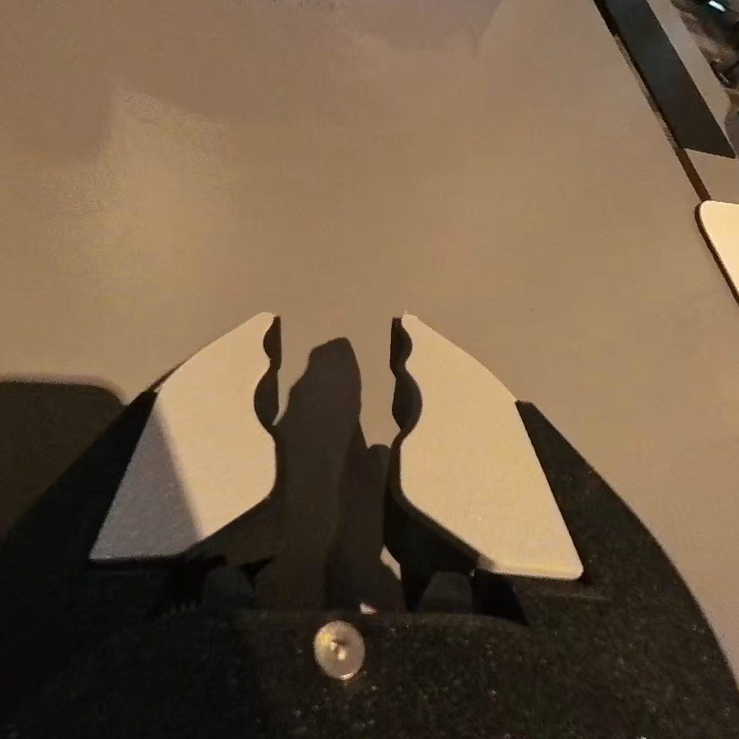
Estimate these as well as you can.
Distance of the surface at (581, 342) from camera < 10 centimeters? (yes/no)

No.

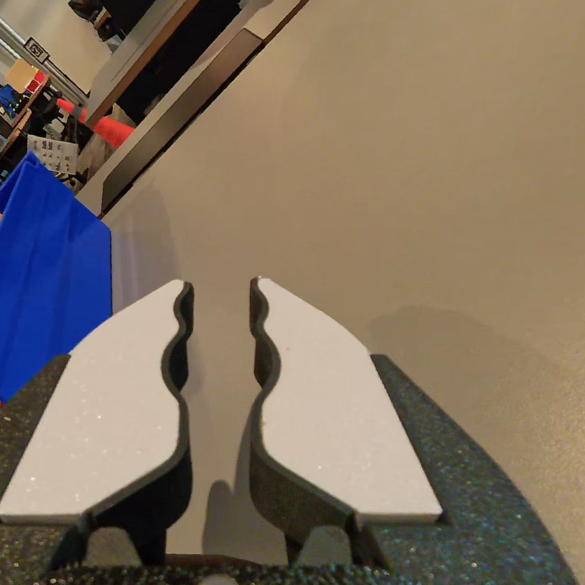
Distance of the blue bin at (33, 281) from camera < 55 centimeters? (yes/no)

Yes.

